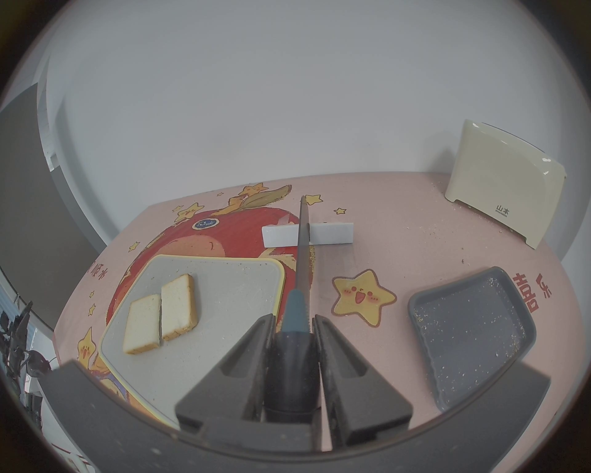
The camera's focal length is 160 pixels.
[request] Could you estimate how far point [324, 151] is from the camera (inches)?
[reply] 13.9 in
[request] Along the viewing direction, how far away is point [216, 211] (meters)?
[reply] 0.326 m
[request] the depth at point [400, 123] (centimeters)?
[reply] 28.3 cm
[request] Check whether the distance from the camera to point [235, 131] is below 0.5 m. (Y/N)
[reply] Y
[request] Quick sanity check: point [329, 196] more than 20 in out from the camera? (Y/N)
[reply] N
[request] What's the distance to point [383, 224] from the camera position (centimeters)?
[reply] 21.6 cm
